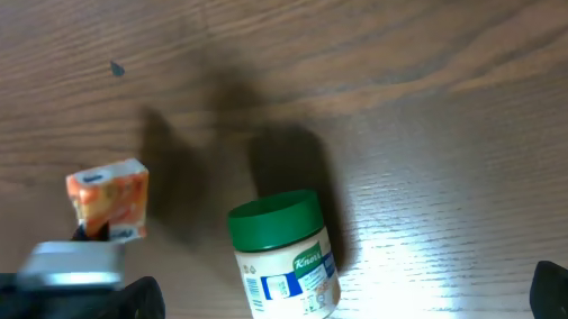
Question: To push the jar @ [279, 235] closer to the orange packet @ [107, 190], which way in the camera image should the gripper shove it, right or left?
A. left
B. right
Answer: A

Question: Which way, left or right, is the correct direction to pan the camera to centre the orange packet @ [107, 190]?
A. left
B. right
Answer: A

